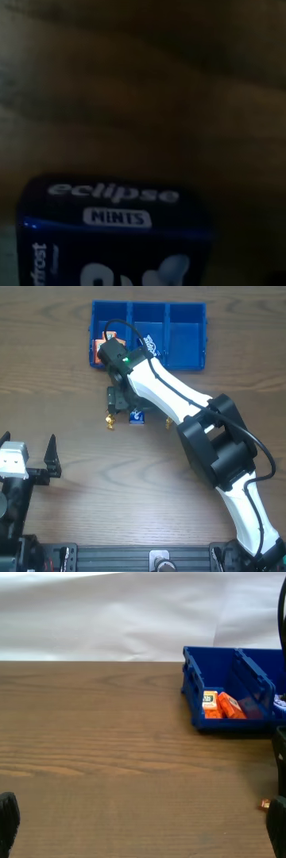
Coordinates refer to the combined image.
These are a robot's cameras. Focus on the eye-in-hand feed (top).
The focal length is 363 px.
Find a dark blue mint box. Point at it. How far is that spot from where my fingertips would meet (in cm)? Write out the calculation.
Where the fingertips would meet: at (106, 265), depth ≈ 9.9 cm
Dark blue mint box: at (113, 273), depth ≈ 7.0 cm
Forward = object depth - fingertip depth = 7.0 - 9.9 = -2.9 cm
Right of the fingertips ≈ 0.1 cm
Down from the fingertips ≈ -0.8 cm
Total distance = sqrt(forward^2 + right^2 + down^2) = sqrt((-2.9)^2 + 0.1^2 + (-0.8)^2) = 3.0 cm
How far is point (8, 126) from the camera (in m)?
0.084
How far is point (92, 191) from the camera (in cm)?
7.9
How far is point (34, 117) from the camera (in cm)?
8.3
